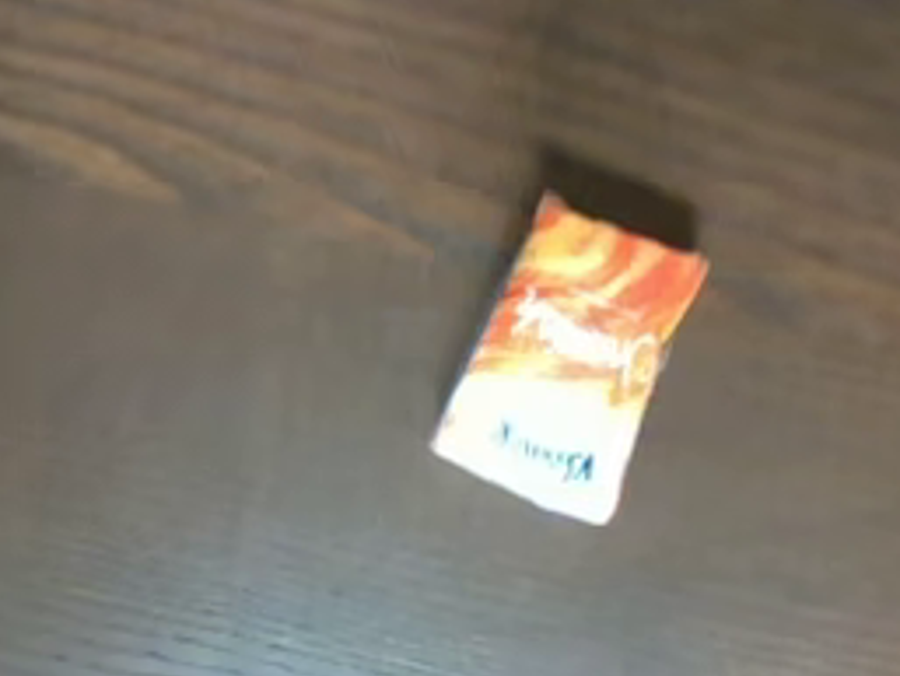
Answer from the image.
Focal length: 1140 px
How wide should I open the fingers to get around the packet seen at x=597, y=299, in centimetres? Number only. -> 4.5
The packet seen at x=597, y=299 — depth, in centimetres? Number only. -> 29.0
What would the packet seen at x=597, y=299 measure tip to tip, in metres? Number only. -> 0.073
